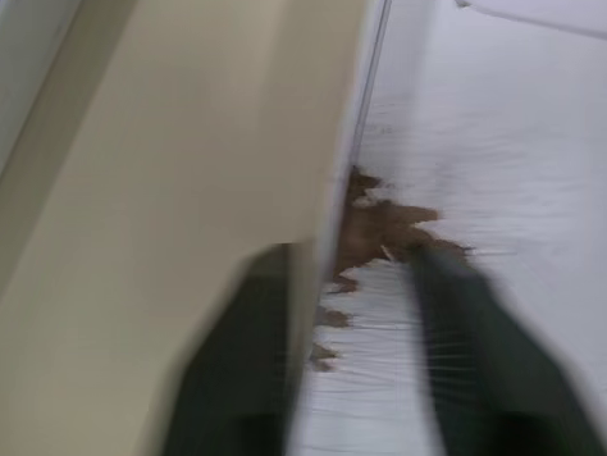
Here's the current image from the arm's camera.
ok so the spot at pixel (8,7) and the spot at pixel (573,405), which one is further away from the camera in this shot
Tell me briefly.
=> The spot at pixel (8,7).
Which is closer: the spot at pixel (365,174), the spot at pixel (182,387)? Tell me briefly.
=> The spot at pixel (182,387) is closest.
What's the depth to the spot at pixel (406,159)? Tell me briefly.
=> Around 4.5 inches.
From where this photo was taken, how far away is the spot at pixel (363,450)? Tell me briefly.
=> 4.2 inches from the camera.
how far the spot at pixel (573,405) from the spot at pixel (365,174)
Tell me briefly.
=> About 2.5 inches apart.
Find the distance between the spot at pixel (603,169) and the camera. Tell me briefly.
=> Close to 4.5 inches.
